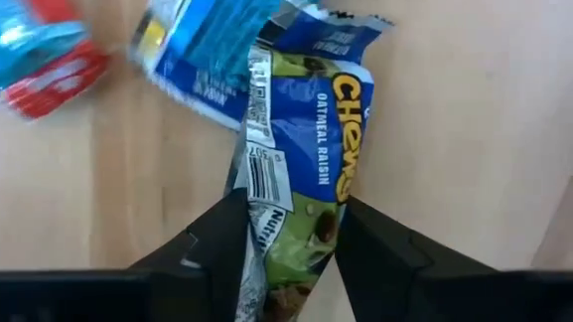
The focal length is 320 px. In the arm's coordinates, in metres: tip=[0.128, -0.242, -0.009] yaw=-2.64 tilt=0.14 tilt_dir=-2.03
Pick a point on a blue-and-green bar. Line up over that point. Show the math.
Blue-and-green bar: at (320, 143)
Spot straight below the gripper: (287, 202)
Offset right in the image ~ 0.001 m
Offset up in the image ~ 0.028 m
Image right, in the arm's axes = (cos(yaw), sin(yaw)) = (cos(-2.64), sin(-2.64)) = (-0.877, -0.481)
Image up, in the arm's axes = (-sin(yaw), cos(yaw)) = (0.481, -0.877)
Move = offset right * image right + offset up * image up = 0.001 * (-0.877, -0.481) + 0.028 * (0.481, -0.877) = (0.013, -0.025) m
Target = tip + move = (0.128, -0.242) + (0.013, -0.025) = (0.141, -0.267) m
Length of the move = sqrt(0.013**2 + (-0.025)**2) = 0.028 m
Lined up before moving (within 0.02 m)? 0.028 >= 0.02, so no
